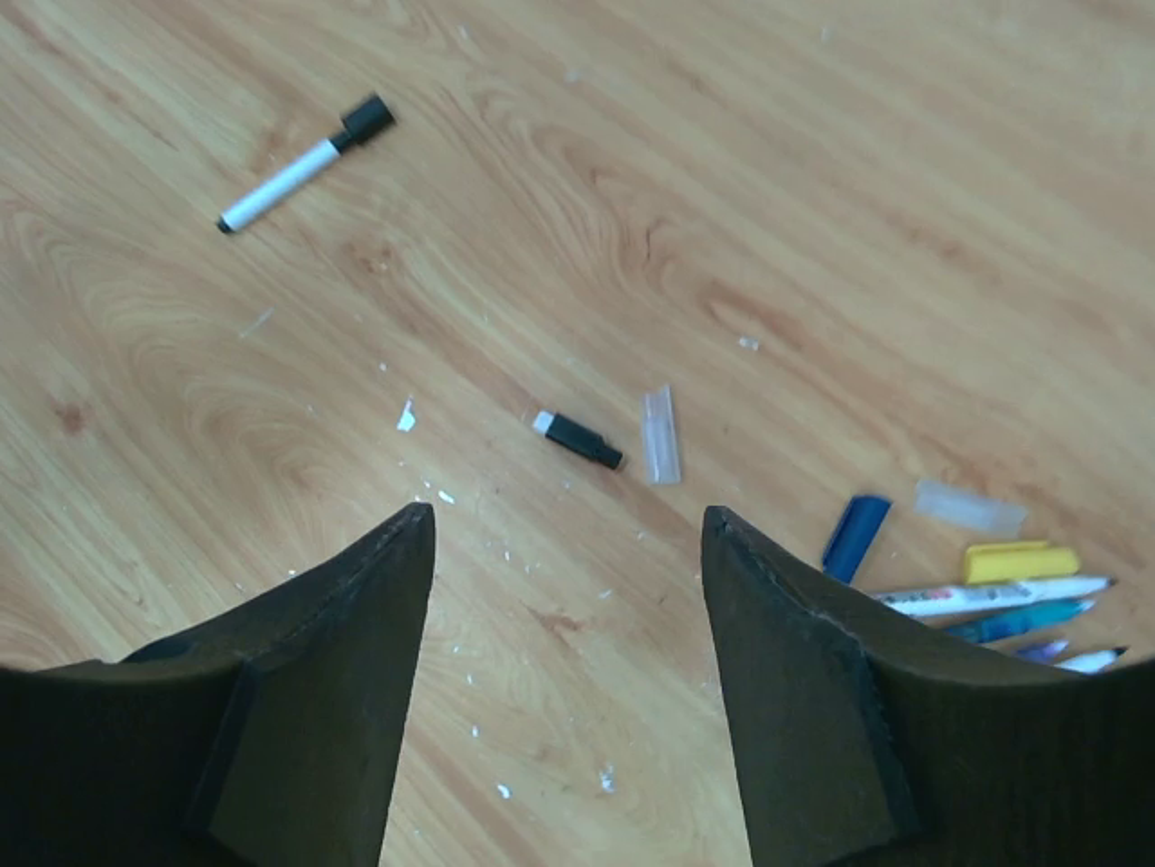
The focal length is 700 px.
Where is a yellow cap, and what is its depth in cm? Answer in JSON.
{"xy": [1007, 560], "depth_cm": 27.7}
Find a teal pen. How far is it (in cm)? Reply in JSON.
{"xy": [1040, 615], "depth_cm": 27.3}
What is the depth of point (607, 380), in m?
0.32
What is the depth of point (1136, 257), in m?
0.30
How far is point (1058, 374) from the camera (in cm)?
29.7
